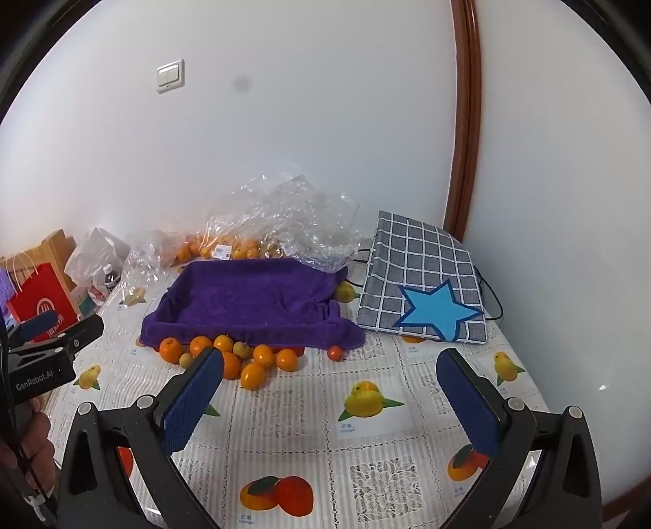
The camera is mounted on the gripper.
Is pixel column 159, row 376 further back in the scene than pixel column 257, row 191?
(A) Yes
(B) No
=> B
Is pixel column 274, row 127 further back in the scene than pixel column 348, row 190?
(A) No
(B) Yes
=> A
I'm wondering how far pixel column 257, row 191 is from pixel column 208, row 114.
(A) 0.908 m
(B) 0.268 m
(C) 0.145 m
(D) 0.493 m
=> B
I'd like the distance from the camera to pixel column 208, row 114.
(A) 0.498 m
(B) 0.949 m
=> A
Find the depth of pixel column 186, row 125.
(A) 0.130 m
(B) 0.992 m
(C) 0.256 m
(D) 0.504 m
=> D
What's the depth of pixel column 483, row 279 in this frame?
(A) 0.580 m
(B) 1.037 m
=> A
